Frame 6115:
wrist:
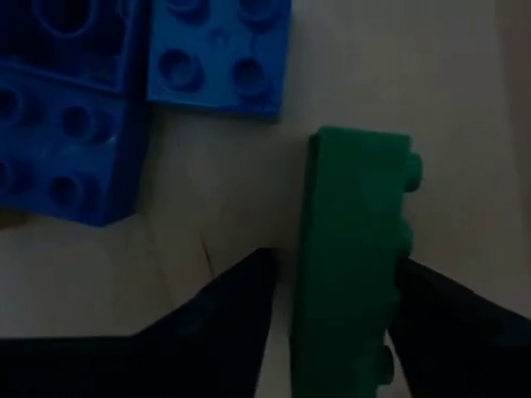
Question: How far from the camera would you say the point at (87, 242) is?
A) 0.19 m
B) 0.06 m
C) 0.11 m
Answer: C

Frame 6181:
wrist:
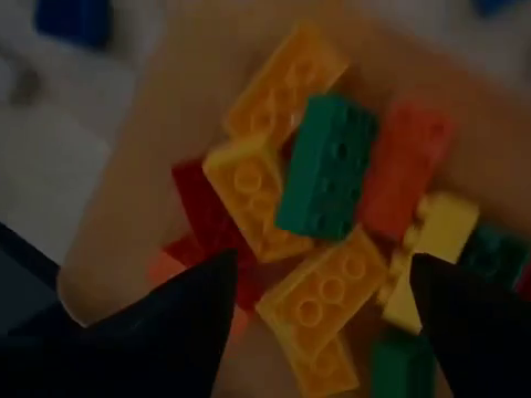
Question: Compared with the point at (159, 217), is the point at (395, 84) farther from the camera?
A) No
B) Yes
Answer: A

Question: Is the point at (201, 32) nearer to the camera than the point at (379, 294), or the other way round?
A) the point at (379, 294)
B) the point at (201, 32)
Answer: A

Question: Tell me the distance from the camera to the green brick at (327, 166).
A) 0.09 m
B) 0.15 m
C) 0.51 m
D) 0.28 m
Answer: B

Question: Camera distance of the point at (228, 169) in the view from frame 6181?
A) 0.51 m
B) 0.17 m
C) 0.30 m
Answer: B

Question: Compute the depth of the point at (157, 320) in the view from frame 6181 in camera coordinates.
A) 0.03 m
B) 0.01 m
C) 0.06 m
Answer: C

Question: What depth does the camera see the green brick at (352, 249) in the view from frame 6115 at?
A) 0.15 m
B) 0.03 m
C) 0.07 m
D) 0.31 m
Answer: C

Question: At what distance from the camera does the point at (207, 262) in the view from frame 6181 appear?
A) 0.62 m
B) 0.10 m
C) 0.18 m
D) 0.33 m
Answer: B

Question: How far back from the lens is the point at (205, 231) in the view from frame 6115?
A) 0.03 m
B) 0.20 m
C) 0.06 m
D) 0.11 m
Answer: D

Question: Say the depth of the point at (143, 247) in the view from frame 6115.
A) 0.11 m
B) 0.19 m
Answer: A

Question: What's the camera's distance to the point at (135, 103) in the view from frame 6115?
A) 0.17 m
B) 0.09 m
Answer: B

